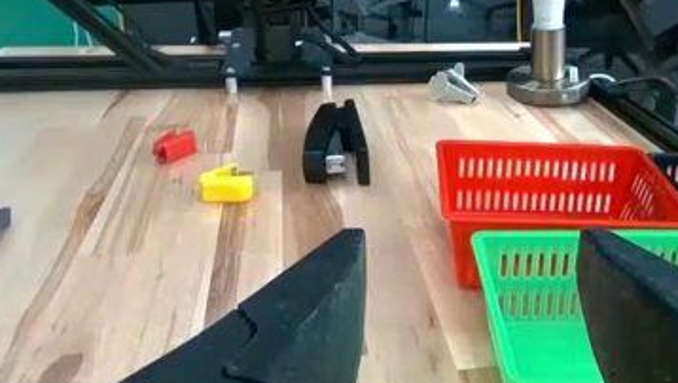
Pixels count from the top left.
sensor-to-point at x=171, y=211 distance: 19 inches
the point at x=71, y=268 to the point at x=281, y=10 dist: 15 inches
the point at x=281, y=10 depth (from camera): 28 inches
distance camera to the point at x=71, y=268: 17 inches
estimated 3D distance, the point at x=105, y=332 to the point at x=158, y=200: 6 inches
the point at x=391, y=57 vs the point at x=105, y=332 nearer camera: the point at x=105, y=332
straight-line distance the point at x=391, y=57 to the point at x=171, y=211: 16 inches
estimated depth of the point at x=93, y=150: 23 inches
